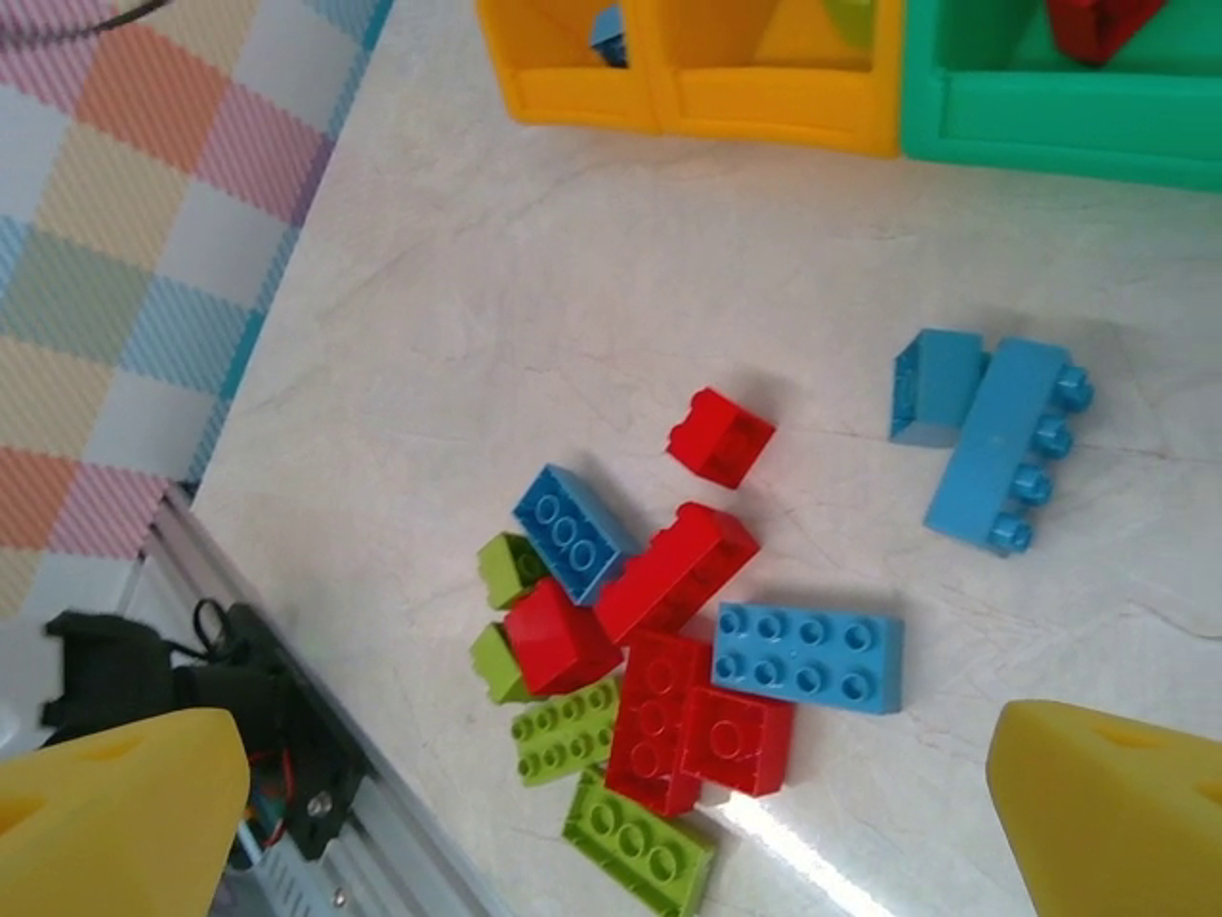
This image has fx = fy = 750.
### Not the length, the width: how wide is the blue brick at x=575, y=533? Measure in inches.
1.5 in

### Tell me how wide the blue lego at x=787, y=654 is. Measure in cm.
3.0 cm

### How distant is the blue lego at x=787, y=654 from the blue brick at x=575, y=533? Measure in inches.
4.3 in

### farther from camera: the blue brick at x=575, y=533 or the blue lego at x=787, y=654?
the blue brick

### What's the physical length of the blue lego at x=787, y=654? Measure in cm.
6.5 cm

